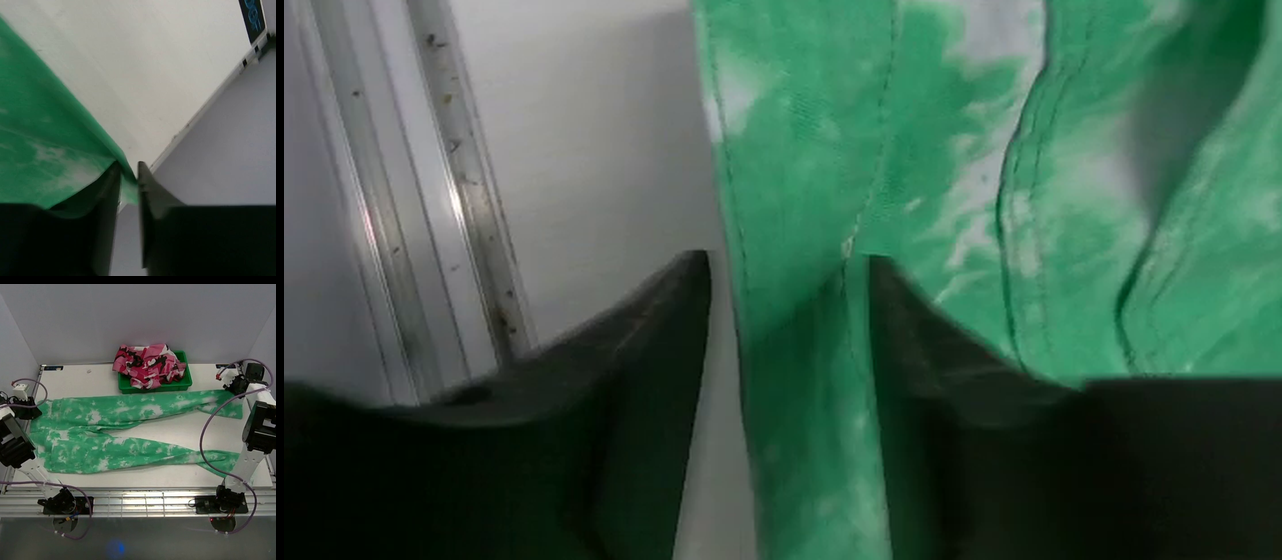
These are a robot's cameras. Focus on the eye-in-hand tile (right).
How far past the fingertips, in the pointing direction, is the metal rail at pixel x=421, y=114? 0.062 m
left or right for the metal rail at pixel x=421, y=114 left
